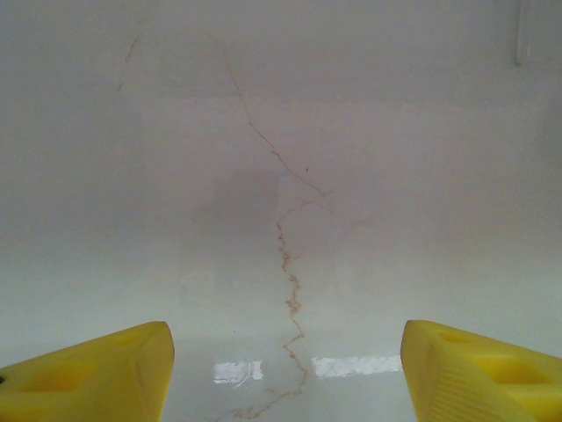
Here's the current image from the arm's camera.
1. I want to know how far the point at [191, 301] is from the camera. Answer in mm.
162 mm
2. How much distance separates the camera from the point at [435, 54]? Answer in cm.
16.6 cm
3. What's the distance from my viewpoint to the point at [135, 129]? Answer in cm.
15.5 cm
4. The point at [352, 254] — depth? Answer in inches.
6.6 in
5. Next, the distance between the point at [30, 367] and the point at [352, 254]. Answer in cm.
13.1 cm
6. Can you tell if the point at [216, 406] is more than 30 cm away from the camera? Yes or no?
no
